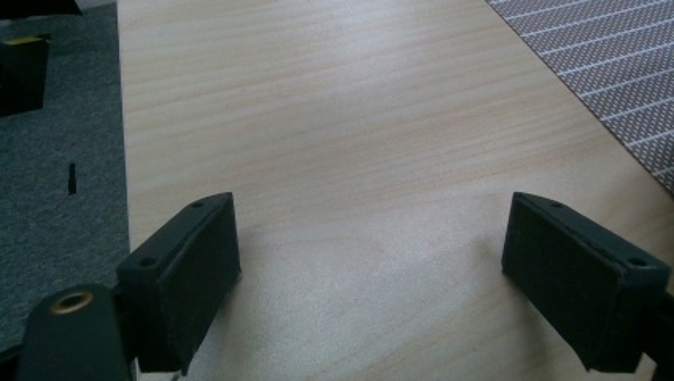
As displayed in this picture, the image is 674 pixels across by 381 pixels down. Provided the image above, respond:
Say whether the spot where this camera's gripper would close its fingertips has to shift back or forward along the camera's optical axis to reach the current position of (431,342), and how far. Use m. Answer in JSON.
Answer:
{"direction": "back", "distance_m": 0.022}

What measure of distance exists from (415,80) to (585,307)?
0.102 meters

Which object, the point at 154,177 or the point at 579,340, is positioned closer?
the point at 579,340

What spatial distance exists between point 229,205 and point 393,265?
0.050m

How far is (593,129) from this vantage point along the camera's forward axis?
0.127 m

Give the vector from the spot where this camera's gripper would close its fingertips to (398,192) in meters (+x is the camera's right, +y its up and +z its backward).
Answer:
(0.010, 0.007, 0.000)

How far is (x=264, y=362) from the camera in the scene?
89 millimetres

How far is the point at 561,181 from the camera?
0.116 metres

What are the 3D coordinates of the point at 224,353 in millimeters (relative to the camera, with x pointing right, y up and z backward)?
(-30, -43, -90)

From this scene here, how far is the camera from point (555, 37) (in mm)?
152

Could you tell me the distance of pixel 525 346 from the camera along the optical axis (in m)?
0.091

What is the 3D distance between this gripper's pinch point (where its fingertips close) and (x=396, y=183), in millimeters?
14

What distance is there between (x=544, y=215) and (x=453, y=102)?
0.232ft

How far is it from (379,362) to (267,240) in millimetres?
47

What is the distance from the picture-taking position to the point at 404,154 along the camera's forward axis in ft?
0.398

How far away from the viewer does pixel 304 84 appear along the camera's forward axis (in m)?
0.138

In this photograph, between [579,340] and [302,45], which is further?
[302,45]

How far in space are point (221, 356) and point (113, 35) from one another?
1481 mm

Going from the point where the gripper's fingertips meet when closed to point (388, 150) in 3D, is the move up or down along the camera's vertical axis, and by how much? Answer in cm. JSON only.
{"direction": "up", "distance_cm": 2.2}

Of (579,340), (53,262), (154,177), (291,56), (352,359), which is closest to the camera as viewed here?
(579,340)

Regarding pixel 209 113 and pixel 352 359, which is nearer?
pixel 352 359

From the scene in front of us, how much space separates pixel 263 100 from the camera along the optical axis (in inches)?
5.26

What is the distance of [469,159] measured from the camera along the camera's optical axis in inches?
4.74

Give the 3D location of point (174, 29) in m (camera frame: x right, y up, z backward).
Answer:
(-0.074, 0.073, -0.155)

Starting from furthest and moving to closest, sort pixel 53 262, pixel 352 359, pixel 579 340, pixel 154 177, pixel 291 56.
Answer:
1. pixel 53 262
2. pixel 291 56
3. pixel 154 177
4. pixel 352 359
5. pixel 579 340

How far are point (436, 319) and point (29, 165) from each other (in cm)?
123.9

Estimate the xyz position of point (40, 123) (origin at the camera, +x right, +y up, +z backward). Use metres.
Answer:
(-0.890, 0.203, -1.026)
